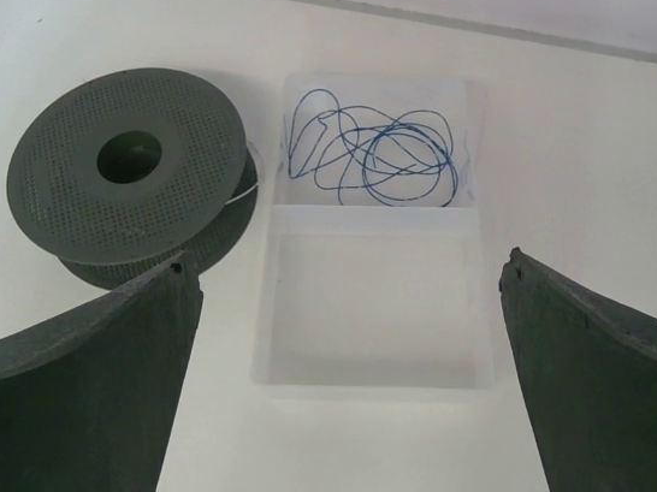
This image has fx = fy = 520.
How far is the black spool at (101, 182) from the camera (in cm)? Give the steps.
True size ~ 19.7 cm
Edges: (8, 200), (249, 155)
Size in the image = sqrt((249 - 8)**2 + (200 - 155)**2) = 245 px
Depth = focal length * true size / size in the image = 520 * 19.7 / 245 = 41.8 cm
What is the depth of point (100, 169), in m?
0.441
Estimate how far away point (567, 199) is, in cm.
49.3
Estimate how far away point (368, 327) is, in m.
0.432
